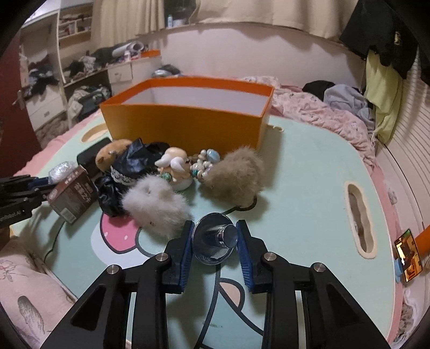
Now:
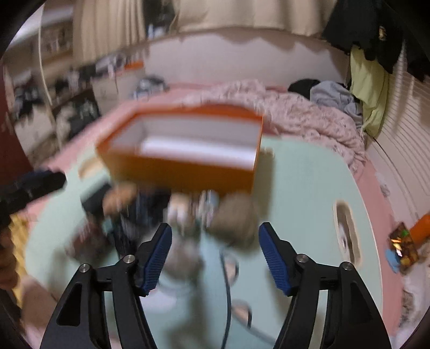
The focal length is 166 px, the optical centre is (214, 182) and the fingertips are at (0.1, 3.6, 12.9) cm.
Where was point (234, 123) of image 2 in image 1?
[244, 93]
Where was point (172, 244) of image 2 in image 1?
[159, 188]
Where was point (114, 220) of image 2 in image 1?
[104, 172]
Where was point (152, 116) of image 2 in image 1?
[162, 84]
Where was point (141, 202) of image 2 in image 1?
[135, 146]
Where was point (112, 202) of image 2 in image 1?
[106, 150]
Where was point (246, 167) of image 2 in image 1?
[252, 114]
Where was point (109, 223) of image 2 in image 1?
[100, 176]
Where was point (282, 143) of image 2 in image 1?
[292, 122]
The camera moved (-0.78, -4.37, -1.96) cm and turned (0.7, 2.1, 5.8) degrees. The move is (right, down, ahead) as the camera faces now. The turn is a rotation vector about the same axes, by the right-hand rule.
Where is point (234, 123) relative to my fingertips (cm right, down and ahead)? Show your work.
Same point in image 1: (244, 93)
Lens distortion: too large to triangulate
Estimated depth ≈ 25.1 cm
Right of the camera ≈ 3.2 cm
Down from the camera ≈ -9.5 cm
Offset = (right, down, depth) − fingertips = (3.2, -9.5, 25.1) − (0.1, 3.6, 12.9) = (3.1, -13.1, 12.2) cm
Between the fingers? no
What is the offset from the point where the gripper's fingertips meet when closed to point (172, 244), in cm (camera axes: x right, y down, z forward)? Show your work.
Same point in image 1: (159, 188)
Lens distortion: too large to triangulate
Estimated depth ≈ 13.4 cm
Right of the camera ≈ -3.6 cm
Down from the camera ≈ 5.4 cm
Offset = (right, down, depth) − fingertips = (-3.6, 5.4, 13.4) − (0.1, 3.6, 12.9) = (-3.7, 1.8, 0.5) cm
Between the fingers? no
